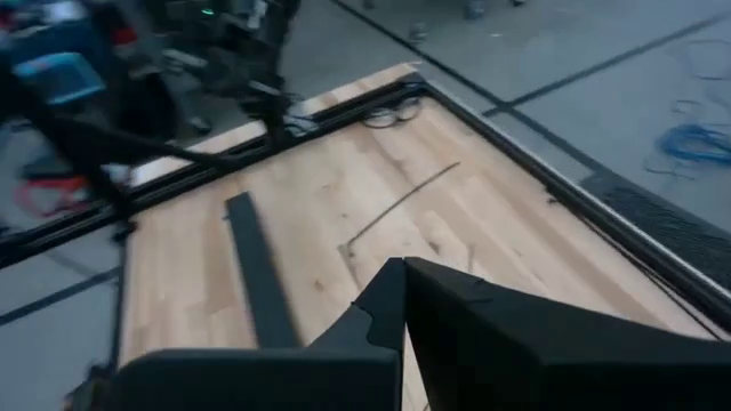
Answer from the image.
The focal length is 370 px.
Q1. Going by depth from the camera, is the spot at pixel <544, 125> the nearer one relative to the spot at pixel <37, 300>? (yes/no)
A1. no

Q2. i need the depth for the spot at pixel <458, 381>
Reply in plain English.
A2. 62 mm.

Q3. Work out how far the spot at pixel <360, 74> is from the camera's viewpoint. Reply in plain English.
A3. Roughly 2927 mm.

